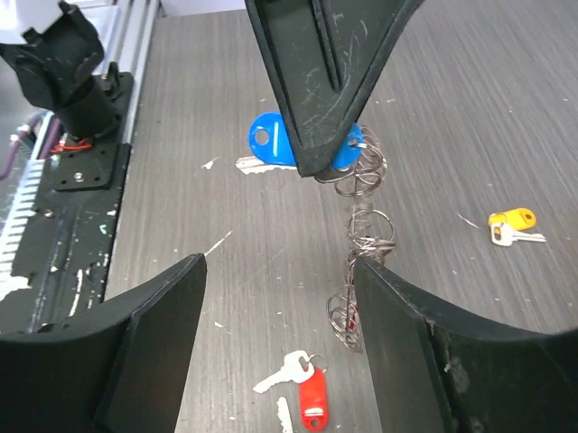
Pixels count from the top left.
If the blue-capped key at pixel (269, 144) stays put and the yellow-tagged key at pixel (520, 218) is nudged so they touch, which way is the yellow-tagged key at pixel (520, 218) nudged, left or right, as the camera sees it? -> Left
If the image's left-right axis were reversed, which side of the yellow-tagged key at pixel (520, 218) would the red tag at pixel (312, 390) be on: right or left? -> Right
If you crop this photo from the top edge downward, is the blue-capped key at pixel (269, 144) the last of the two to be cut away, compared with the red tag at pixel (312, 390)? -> No
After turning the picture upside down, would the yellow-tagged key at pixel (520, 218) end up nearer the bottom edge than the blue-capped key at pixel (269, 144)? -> No
